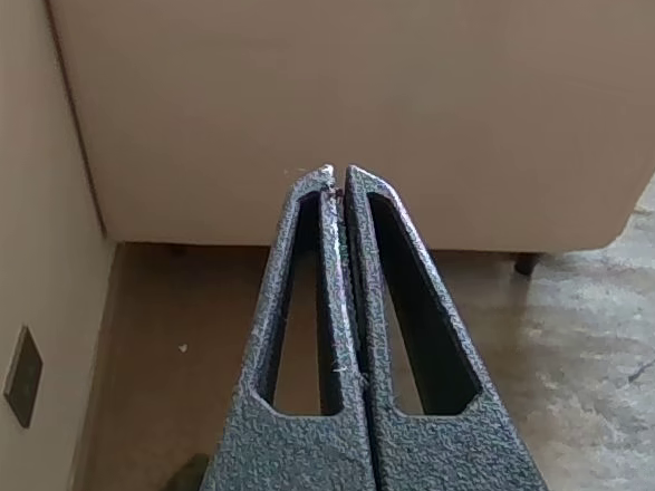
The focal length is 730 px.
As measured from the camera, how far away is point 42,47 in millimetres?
817

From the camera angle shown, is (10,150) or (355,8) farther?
(355,8)

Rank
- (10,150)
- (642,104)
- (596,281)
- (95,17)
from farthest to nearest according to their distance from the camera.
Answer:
(596,281) → (642,104) → (95,17) → (10,150)

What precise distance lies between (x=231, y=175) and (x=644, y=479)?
2.578ft

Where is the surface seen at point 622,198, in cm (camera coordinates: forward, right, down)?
(114.3, 44.8, -7.3)

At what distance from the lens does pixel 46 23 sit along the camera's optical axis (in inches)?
32.47

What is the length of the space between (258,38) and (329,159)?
0.224 metres

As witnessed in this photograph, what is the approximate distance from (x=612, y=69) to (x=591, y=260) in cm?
55.8

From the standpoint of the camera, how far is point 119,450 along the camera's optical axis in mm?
1116

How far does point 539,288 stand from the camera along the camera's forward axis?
137.0 cm

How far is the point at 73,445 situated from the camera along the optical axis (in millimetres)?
1002

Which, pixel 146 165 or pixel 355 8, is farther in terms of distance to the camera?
pixel 146 165

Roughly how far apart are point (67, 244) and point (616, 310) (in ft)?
3.171

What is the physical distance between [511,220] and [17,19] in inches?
30.63

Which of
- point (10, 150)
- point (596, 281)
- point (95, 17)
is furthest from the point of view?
point (596, 281)

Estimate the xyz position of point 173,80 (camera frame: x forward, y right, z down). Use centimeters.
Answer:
(92.0, -19.9, -21.1)

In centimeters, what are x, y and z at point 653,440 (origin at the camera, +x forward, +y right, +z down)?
(119.9, 51.7, 31.1)

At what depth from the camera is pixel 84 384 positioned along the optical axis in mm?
1063

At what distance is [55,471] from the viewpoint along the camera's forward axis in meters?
0.915

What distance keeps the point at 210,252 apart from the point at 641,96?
2.527 feet

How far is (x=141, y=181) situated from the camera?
41.88 inches

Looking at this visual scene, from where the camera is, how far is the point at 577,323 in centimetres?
133.0

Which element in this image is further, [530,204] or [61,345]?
[530,204]
